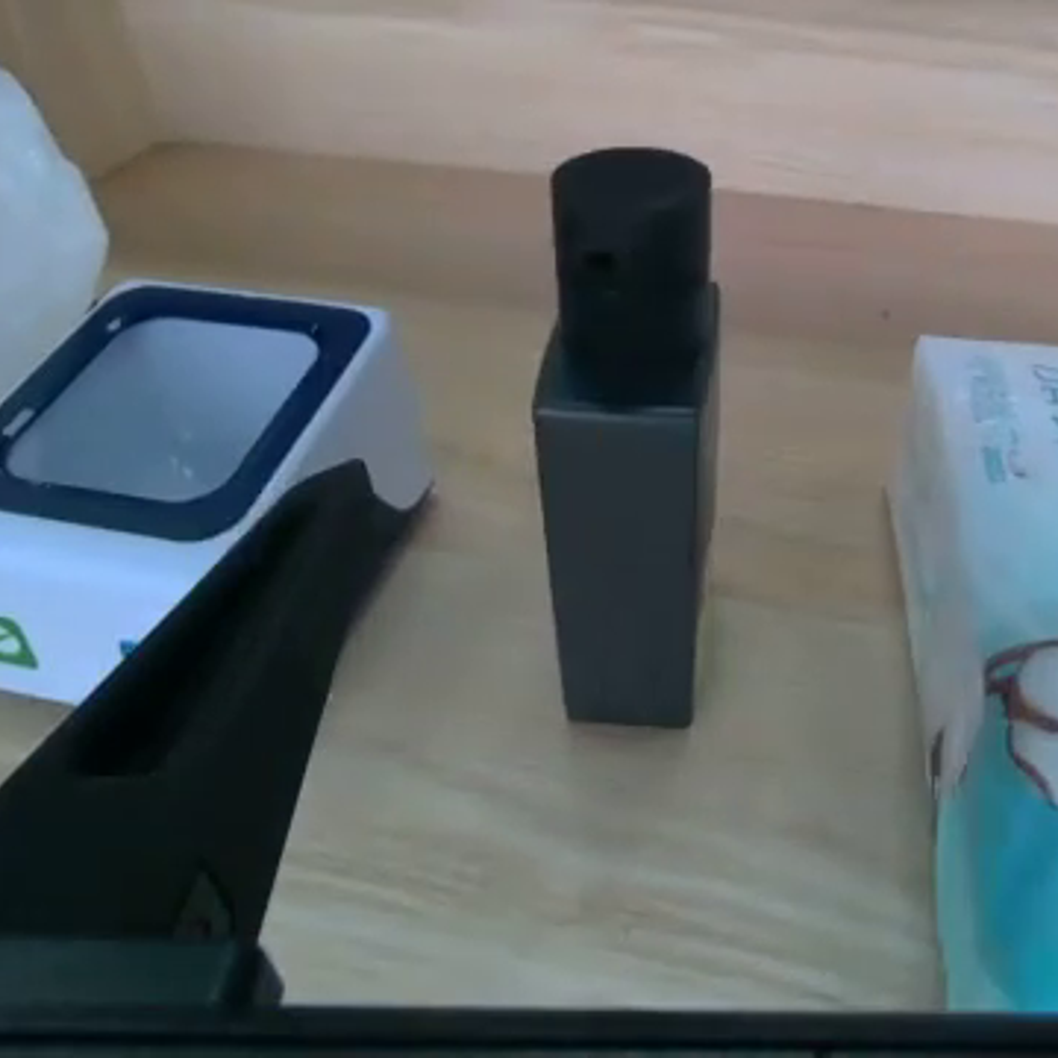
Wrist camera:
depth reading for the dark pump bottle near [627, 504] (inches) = 7.5
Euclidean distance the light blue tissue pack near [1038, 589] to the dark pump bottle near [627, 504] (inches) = 3.5
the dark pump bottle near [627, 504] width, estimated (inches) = 1.3
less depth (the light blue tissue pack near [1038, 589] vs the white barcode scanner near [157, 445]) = light blue tissue pack
